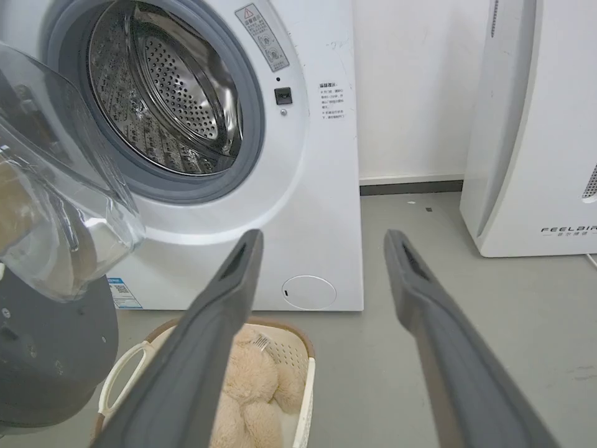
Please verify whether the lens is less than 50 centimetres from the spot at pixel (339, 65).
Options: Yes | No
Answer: Yes
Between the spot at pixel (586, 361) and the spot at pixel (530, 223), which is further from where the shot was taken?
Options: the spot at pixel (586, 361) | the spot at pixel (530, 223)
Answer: the spot at pixel (530, 223)
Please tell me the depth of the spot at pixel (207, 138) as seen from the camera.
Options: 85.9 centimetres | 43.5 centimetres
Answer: 85.9 centimetres
